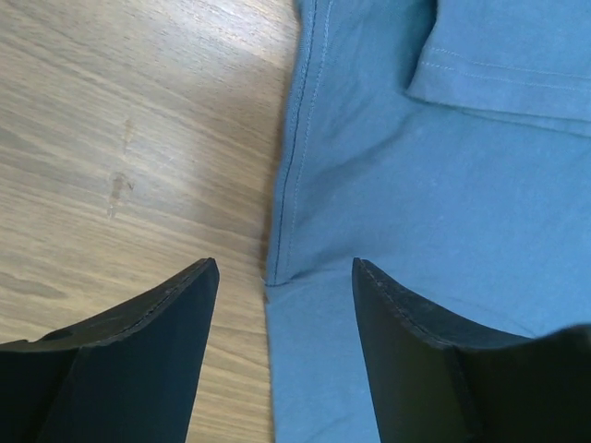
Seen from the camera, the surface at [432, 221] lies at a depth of twenty centimetres.
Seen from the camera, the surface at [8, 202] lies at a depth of seventeen centimetres.
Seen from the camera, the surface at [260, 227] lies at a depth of nineteen centimetres.
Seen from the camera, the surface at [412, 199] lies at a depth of nineteen centimetres.
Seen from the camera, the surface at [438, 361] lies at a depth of six centimetres.
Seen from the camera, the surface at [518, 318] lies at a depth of twenty-three centimetres.
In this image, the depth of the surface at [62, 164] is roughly seventeen centimetres.
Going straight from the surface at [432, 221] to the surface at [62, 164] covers nineteen centimetres.
